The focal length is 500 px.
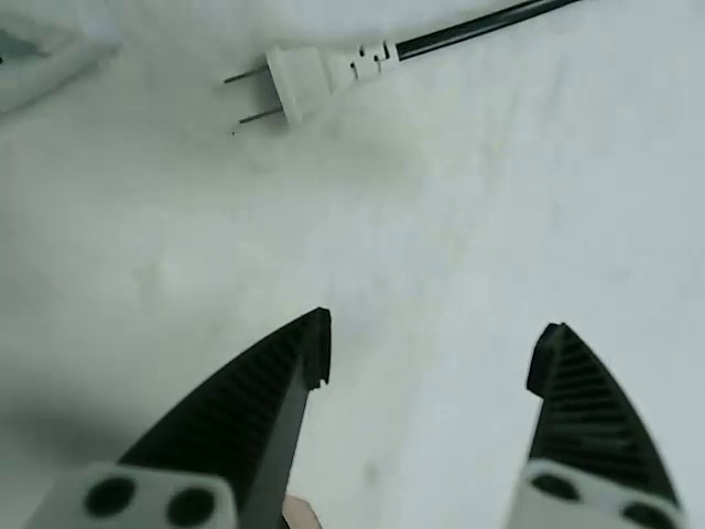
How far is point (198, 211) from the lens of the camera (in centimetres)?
18.3

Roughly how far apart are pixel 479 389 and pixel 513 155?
0.313 ft

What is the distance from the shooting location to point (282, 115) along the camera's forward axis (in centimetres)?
17.2

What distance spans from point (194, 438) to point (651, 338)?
18.6 cm

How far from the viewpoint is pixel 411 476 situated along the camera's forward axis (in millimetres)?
222

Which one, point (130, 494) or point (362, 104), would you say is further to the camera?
point (362, 104)

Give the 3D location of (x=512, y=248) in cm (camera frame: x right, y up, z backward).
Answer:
(6.2, 0.4, -18.7)

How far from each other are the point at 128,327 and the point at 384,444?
0.117 m

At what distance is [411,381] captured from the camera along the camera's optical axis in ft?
0.676

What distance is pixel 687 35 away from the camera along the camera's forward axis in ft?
0.538

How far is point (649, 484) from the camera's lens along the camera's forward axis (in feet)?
0.252

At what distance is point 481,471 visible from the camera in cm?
22.2

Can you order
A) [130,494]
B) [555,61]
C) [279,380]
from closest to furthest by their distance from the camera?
[130,494]
[279,380]
[555,61]

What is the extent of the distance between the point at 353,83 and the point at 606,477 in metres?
0.134

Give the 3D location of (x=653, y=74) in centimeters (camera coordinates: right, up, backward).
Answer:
(10.3, 6.2, -16.8)

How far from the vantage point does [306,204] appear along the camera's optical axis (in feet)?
0.596

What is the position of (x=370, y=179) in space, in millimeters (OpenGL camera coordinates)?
(9, 28, -179)

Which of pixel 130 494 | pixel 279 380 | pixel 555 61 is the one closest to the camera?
pixel 130 494

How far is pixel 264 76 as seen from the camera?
16.7 centimetres

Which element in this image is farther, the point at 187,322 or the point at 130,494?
the point at 187,322

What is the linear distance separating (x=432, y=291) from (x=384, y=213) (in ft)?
0.120

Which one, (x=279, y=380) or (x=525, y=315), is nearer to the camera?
(x=279, y=380)

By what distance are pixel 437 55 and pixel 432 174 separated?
0.128ft
